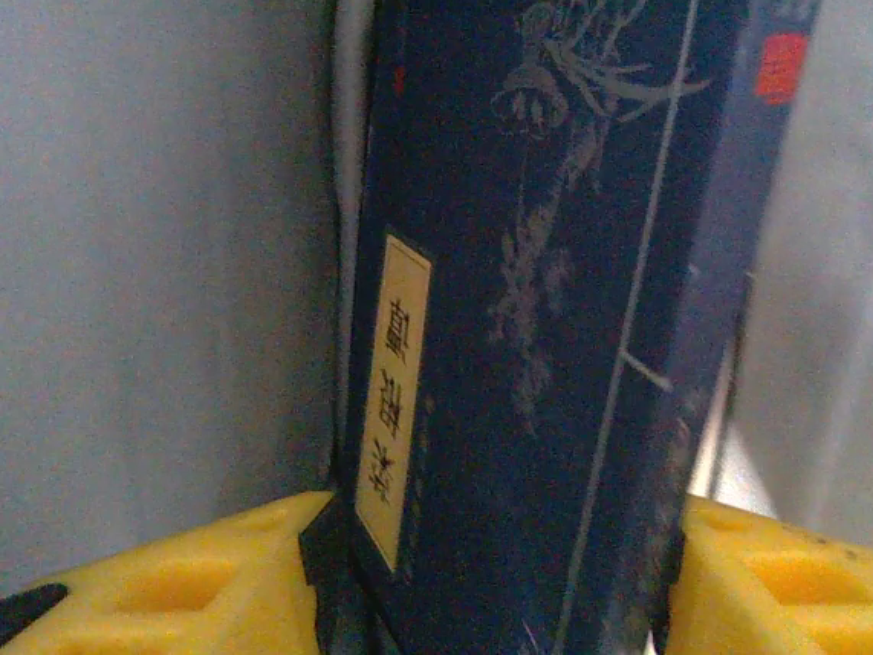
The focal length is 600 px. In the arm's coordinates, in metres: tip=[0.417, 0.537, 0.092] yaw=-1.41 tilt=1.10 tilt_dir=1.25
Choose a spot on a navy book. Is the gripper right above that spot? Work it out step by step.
Navy book: at (586, 84)
Spot straight below the gripper: (493, 521)
Error right in the picture ~ 0.025 m
Error up in the picture ~ 0.060 m
Picture right, in the arm's axes = (cos(yaw), sin(yaw)) = (cos(-1.41), sin(-1.41)) = (0.160, -0.987)
Picture up, in the arm's axes = (-sin(yaw), cos(yaw)) = (0.987, 0.160)
Move = error right * picture right + error up * picture up = 0.025 * (0.160, -0.987) + 0.060 * (0.987, 0.160) = (0.063, -0.015) m
Goal = tip + move = (0.417, 0.537) + (0.063, -0.015) = (0.480, 0.522) m
Distance to move = sqrt(0.063**2 + (-0.015)**2) = 0.065 m
Lined up (within 0.02 m)? 0.065 >= 0.02, so no
